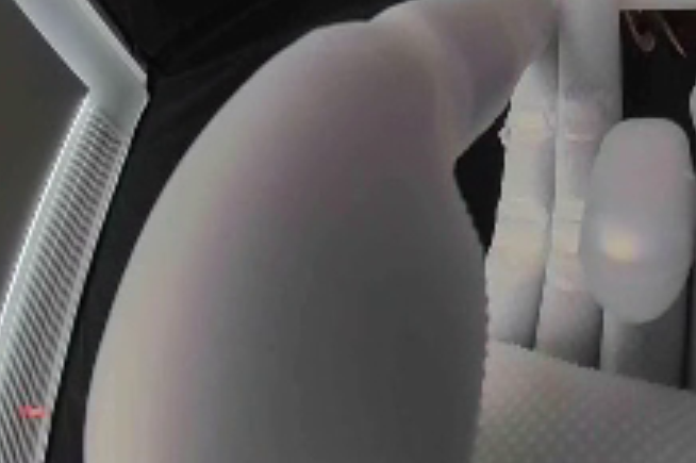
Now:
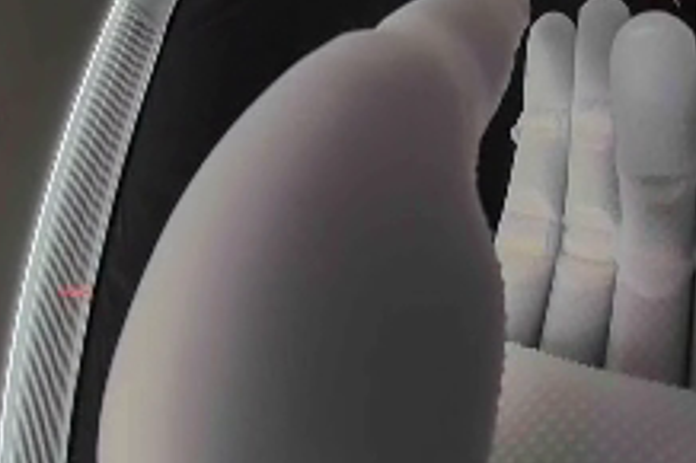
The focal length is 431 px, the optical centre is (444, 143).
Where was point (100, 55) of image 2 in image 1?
[64, 162]
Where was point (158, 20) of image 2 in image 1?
[124, 129]
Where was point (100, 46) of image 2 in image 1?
[64, 152]
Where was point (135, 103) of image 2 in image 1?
[99, 215]
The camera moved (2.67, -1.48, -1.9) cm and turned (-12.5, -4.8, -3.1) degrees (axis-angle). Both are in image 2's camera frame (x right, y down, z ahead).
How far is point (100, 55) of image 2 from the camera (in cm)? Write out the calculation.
In image 1: (64, 162)
Lens distortion: too large to triangulate
Estimated depth: about 86.9 cm
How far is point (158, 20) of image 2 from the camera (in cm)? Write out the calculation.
In image 1: (124, 129)
Lens distortion: too large to triangulate
Estimated depth: about 99.2 cm
